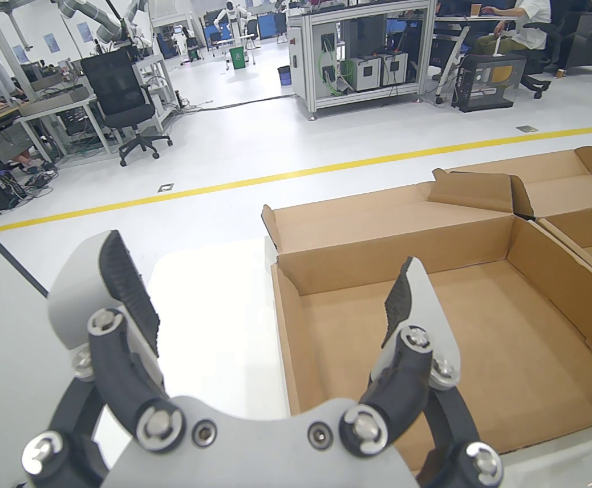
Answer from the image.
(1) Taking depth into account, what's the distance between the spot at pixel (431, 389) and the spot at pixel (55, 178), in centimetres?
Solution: 377.2 centimetres
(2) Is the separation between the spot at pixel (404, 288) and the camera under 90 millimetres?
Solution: no
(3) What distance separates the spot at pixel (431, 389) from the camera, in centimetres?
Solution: 8.3 centimetres
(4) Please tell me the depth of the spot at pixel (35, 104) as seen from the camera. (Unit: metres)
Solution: 2.564 metres
